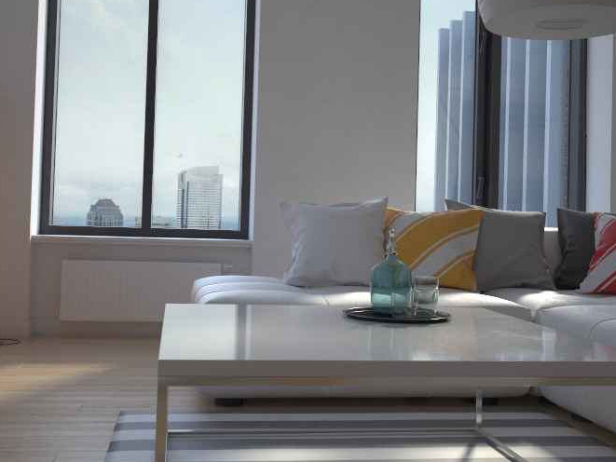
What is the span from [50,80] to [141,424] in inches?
116

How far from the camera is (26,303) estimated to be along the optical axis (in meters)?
4.79

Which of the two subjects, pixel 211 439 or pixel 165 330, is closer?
pixel 165 330

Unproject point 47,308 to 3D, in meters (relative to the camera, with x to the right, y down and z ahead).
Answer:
(-1.56, 0.46, 4.95)

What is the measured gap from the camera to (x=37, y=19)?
15.6 feet

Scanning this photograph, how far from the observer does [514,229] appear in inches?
160

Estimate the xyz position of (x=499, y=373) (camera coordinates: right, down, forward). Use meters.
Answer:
(0.40, 0.30, 1.76)

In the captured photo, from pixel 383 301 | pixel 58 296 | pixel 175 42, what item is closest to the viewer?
pixel 383 301

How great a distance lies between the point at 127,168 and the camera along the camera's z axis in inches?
209

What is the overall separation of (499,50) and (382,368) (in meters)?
4.29

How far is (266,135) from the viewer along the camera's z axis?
499 cm

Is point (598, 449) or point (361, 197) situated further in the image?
point (361, 197)

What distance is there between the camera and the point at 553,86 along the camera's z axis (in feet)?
18.9

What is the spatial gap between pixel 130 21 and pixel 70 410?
3008 mm

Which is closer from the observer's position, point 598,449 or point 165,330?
point 165,330

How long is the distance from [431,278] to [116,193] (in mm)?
3175

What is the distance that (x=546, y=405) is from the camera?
3.44m

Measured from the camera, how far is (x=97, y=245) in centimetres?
499

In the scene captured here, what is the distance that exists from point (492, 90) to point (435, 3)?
72 centimetres

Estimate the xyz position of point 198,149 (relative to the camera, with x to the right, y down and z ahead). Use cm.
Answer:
(-72, -53, 539)

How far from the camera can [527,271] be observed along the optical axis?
3.99 m

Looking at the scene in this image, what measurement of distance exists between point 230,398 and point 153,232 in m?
2.20

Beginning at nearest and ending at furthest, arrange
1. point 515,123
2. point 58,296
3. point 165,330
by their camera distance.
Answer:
1. point 165,330
2. point 58,296
3. point 515,123
